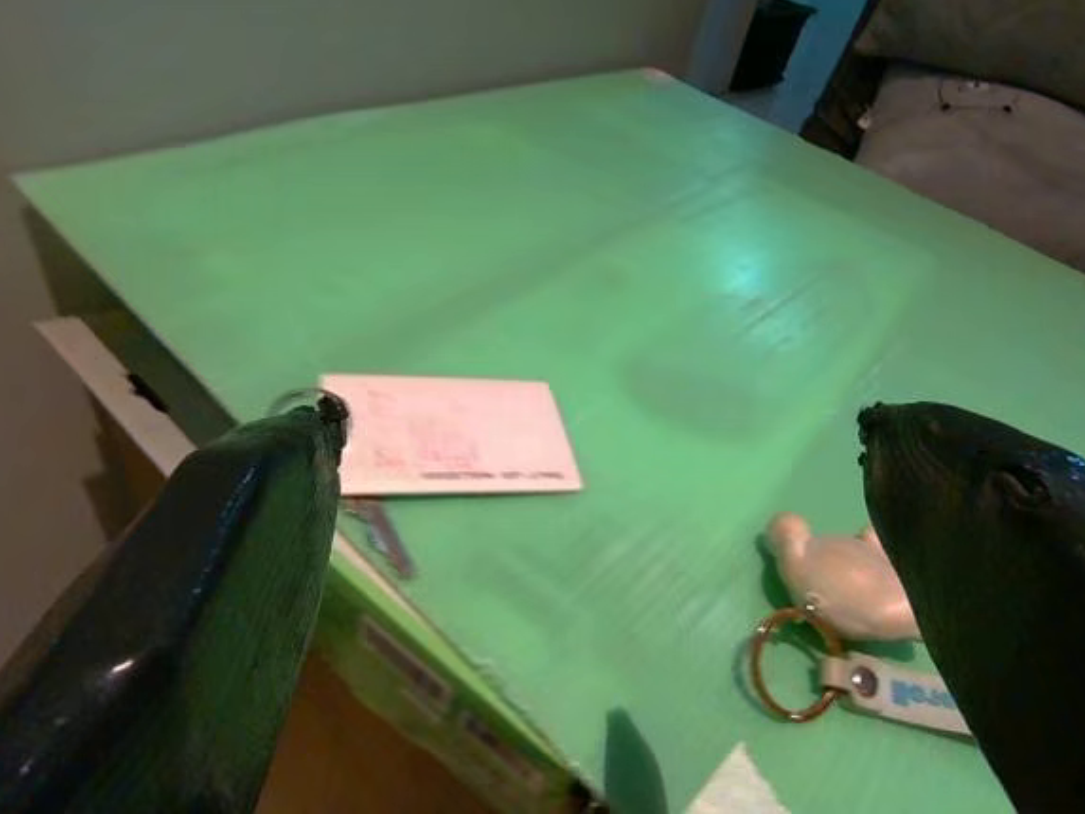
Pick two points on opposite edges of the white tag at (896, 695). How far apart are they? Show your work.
Physical size ≈ 1.4 cm
Opposite edges: (890, 717), (905, 668)
Size in pixels = √((905 − 890)² + (717 − 668)²) = 51 px
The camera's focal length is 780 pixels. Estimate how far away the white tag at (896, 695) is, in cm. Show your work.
Depth = focal length × physical size / size in pixels = 780 × 1.4 / 51 = 21.4 cm
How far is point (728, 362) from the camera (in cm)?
34.0
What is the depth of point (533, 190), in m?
0.431
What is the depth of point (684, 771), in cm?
19.5
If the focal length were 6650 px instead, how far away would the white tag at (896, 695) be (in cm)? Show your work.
Depth = focal length × physical size / size in pixels = 6650 × 1.4 / 51 = 182.5 cm
